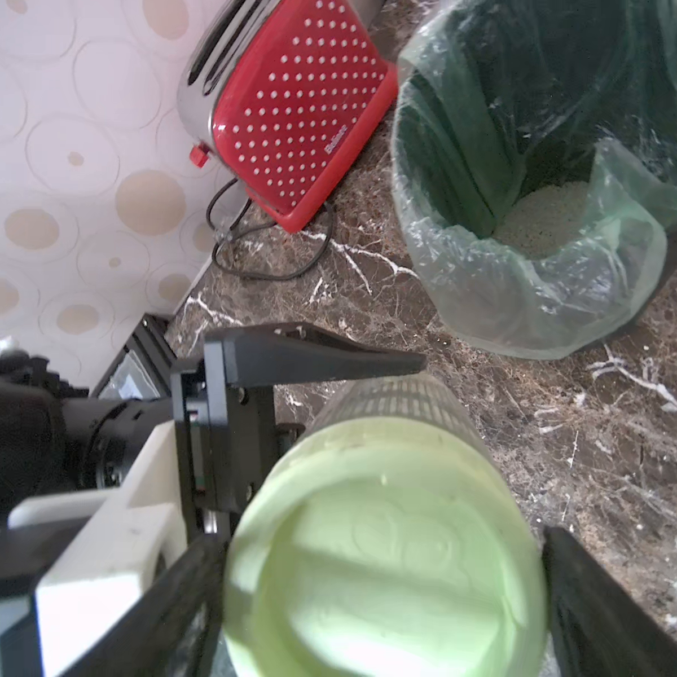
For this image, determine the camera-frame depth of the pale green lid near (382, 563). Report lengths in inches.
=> 3.5 inches
